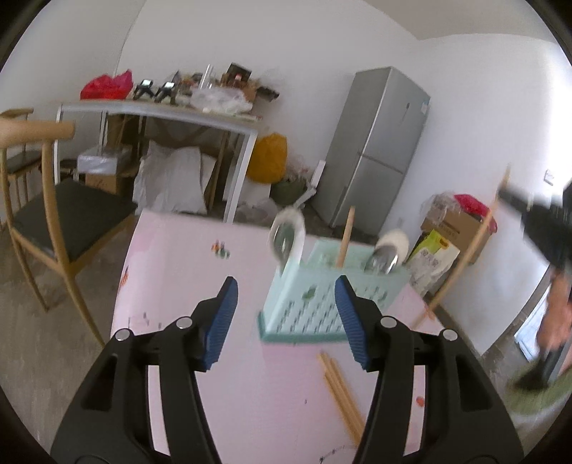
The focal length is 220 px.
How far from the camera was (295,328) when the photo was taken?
27.5 cm

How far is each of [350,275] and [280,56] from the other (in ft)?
7.223

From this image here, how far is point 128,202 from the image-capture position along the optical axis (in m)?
0.556

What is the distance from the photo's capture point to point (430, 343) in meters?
0.064

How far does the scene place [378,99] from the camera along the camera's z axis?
1531 millimetres

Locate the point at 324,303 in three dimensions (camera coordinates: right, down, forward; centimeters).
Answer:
(4.6, 9.4, 25.8)

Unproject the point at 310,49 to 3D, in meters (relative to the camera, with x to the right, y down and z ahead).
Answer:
(0.226, -1.778, 1.648)

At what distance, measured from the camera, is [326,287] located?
24.3 centimetres

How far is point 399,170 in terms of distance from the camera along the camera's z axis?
6.142 feet

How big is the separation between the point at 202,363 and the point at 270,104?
2.177m

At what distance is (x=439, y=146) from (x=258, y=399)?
222.8 centimetres

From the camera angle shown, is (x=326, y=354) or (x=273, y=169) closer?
(x=326, y=354)

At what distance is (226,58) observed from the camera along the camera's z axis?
1538mm

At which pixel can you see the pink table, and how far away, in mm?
[172,271], 327 mm

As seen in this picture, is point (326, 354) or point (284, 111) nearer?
point (326, 354)

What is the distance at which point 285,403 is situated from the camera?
0.647 feet

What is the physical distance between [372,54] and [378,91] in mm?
806

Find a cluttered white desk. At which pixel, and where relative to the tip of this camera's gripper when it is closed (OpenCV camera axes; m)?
(161,111), offset (-0.523, -0.517, 0.579)

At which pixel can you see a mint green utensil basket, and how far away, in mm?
(315, 303), 255 mm

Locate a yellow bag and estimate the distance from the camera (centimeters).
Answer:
(268,157), 168.7 centimeters

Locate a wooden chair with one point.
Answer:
(47,200)

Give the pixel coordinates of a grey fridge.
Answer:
[379,146]
